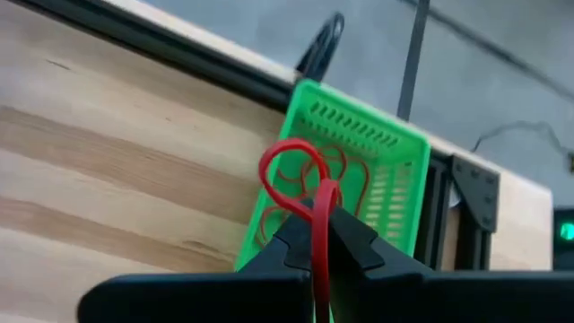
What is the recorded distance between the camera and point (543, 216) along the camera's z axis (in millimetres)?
327

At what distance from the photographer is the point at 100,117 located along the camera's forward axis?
0.204m

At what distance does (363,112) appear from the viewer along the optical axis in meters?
0.208

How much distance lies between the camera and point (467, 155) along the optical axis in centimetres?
29.2

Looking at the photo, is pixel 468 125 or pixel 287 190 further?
pixel 468 125

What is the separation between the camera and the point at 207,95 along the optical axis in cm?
23.2

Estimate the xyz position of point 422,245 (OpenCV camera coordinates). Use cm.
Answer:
(11.3, 7.2, 25.0)

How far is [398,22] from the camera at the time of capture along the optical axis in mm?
1554

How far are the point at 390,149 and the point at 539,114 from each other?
2154 millimetres

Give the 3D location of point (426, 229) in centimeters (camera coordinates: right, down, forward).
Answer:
(11.7, 5.9, 25.4)

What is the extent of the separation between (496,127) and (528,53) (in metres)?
0.701

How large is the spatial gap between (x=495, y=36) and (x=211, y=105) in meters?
2.207

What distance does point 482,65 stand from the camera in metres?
1.712

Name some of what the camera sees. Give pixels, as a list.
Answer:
- red rubber band (291, 179)

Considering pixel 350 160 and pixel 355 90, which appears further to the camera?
pixel 355 90

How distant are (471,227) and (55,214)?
33.3 centimetres

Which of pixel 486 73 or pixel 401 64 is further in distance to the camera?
pixel 486 73

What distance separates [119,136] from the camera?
20.5 cm
